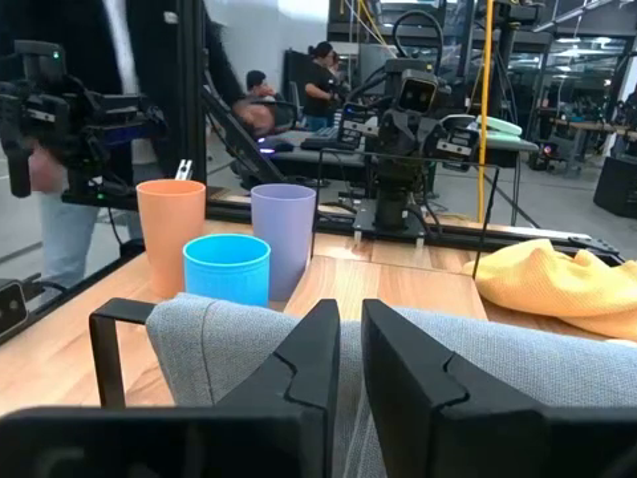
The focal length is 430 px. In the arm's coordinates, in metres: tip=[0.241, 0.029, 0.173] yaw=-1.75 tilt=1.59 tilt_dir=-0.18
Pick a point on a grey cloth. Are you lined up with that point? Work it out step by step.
Grey cloth: pixel (510, 359)
Where the gripper would land, going straight down: below the picture
Error right in the picture ≈ 0.038 m
Error up in the picture ≈ -0.008 m, ignoring height (the point only appears above the landing spot because of the viewpoint)
Picture right, in the arm's axes = (cos(yaw), sin(yaw)) = (cos(-1.75), sin(-1.75)) = (-0.178, -0.984)
Picture up, in the arm's axes = (-sin(yaw), cos(yaw)) = (0.984, -0.178)
Move = error right * picture right + error up * picture up = 0.038 * (-0.178, -0.984) + (-0.008) * (0.984, -0.178) = (-0.015, -0.036) m
Target = tip + move = (0.241, 0.029) + (-0.015, -0.036) = (0.226, -0.007) m
Length of the move = sqrt((-0.015)^2 + (-0.036)^2) = 0.039 m
Lined up (within 0.02 m)? 0.039 >= 0.02, so no
